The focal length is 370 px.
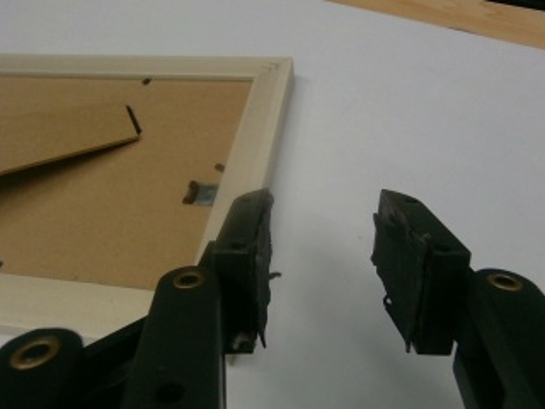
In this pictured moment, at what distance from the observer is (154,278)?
168 millimetres

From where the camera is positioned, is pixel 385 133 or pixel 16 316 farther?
pixel 385 133

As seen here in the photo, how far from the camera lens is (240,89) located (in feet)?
0.81

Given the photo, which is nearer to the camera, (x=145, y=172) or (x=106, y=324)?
(x=106, y=324)

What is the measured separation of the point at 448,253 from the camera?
0.229 feet

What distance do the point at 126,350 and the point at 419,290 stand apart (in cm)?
5.6

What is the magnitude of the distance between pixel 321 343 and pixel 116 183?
138 mm

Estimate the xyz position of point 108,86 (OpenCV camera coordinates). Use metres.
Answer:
(-0.117, -0.085, 0.268)

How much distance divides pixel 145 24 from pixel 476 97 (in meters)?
0.29

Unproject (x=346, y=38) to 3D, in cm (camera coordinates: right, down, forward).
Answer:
(6.1, -13.6, 30.0)

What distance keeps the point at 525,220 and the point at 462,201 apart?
0.102ft

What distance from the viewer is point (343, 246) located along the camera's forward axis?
18.6 centimetres

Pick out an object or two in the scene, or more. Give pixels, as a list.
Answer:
- small metal hanger (201, 193)

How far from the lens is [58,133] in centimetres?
21.8

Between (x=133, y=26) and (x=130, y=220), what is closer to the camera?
(x=130, y=220)

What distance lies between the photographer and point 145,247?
179mm

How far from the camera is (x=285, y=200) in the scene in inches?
8.14

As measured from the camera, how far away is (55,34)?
349 mm
